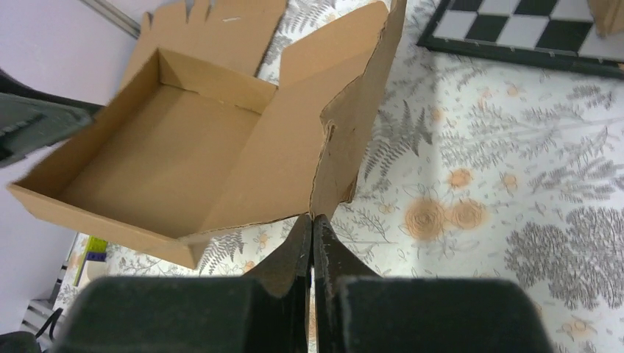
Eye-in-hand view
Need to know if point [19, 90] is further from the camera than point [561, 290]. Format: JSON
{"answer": true}
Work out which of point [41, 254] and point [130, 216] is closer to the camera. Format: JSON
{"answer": "point [130, 216]"}
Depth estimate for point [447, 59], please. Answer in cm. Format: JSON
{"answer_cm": 37.8}
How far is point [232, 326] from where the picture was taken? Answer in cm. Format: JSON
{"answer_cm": 3.0}
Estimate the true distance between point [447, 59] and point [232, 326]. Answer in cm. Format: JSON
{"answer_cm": 41.7}
